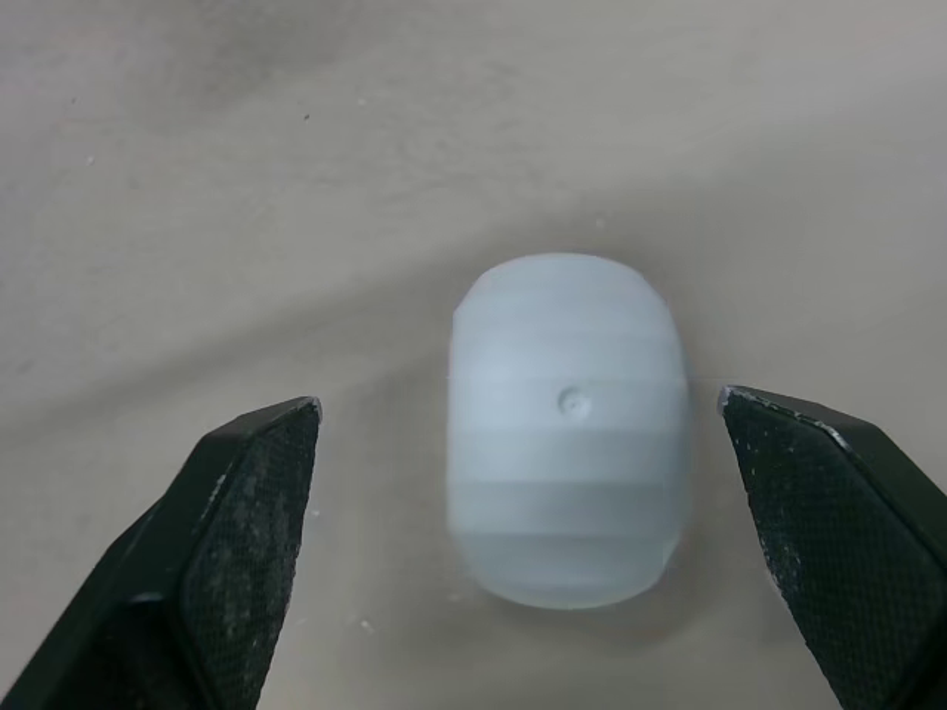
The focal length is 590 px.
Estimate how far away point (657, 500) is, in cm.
8.7
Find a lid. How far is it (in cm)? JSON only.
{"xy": [571, 426], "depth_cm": 8.6}
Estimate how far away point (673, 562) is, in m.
0.10
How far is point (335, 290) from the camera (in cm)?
12.1
